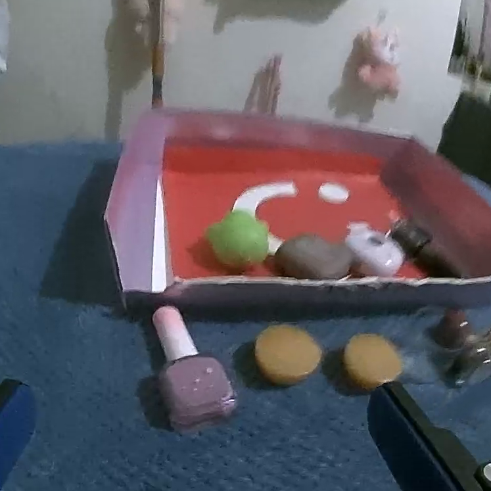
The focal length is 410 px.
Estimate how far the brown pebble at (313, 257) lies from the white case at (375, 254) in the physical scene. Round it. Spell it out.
five centimetres
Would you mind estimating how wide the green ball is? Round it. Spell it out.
four centimetres
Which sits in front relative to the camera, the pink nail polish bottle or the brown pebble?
the pink nail polish bottle
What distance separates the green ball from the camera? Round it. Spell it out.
twenty-eight centimetres
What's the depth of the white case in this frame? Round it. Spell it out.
twenty-nine centimetres
